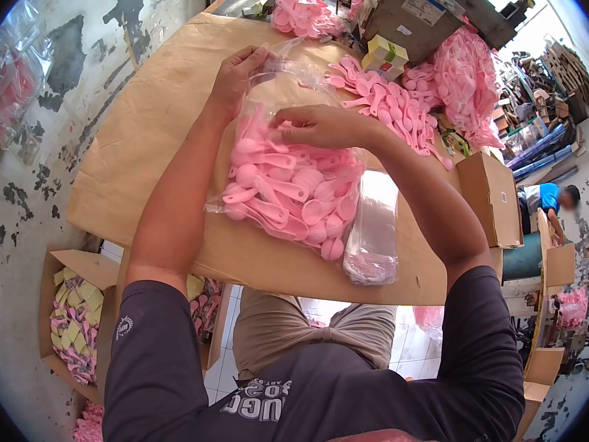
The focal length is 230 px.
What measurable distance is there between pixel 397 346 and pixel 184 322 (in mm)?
1651

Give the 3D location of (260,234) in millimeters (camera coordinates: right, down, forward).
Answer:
(-52, 21, 347)

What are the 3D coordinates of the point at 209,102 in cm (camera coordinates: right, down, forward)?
(-12.9, -18.0, 29.4)

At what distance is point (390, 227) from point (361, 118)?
209 millimetres

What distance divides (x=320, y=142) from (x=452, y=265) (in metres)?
0.284

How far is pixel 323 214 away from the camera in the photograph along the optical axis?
1.085 feet

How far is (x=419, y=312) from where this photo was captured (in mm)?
715

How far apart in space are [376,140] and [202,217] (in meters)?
0.256

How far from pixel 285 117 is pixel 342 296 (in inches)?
12.02

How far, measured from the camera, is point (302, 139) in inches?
11.38

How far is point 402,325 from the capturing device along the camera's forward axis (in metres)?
1.378

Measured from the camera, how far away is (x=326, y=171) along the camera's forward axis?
35.4 cm

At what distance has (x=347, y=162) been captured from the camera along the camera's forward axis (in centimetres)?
35.8

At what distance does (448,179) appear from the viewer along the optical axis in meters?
0.506

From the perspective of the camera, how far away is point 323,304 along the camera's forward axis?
50.23 inches

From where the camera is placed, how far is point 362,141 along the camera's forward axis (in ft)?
0.867

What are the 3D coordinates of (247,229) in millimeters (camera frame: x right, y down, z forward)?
(-73, 14, 349)
